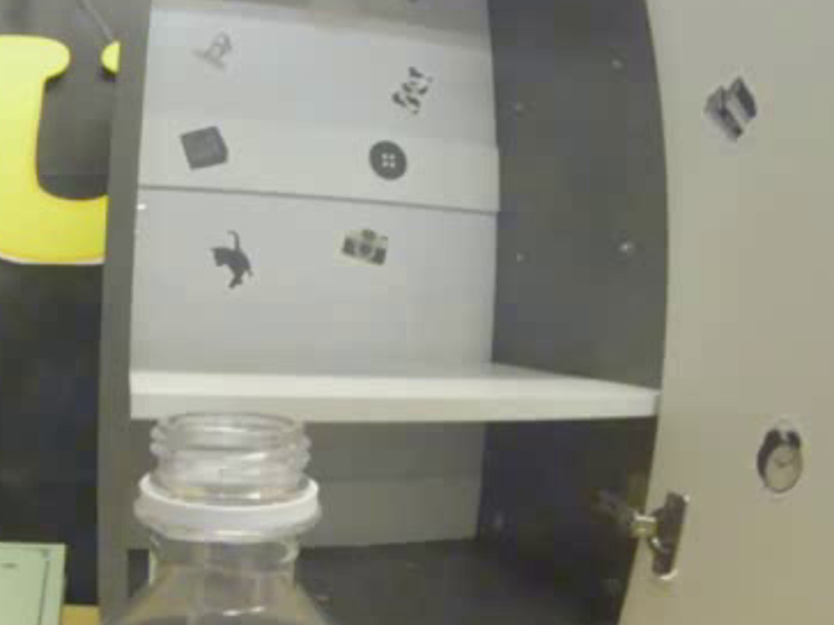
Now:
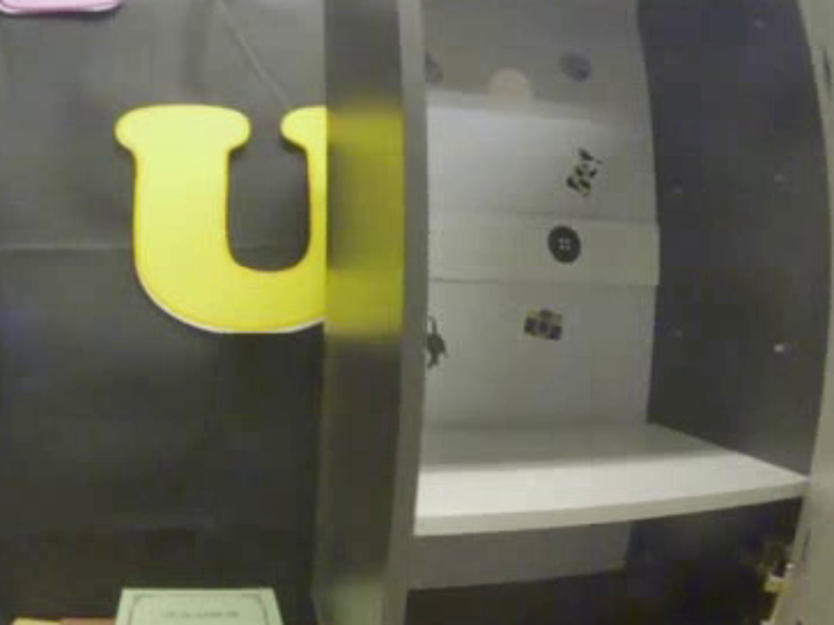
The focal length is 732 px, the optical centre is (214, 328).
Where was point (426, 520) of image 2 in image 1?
[142, 398]
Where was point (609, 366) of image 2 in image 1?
[444, 294]
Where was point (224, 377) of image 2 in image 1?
[26, 314]
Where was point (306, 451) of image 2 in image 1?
[107, 397]
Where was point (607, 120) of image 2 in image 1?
[443, 41]
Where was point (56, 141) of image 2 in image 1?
out of view
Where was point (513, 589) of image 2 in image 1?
[331, 551]
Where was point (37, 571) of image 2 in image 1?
out of view
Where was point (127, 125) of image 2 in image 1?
out of view
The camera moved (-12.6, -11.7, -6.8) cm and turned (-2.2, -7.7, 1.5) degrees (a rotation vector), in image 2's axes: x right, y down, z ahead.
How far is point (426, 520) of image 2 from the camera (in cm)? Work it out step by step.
Same point in image 1: (142, 398)
Lens distortion: too large to triangulate
Depth ≈ 46.1 cm
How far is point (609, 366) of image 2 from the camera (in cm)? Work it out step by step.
Same point in image 1: (444, 294)
Lens distortion: too large to triangulate
Depth ≈ 74.8 cm
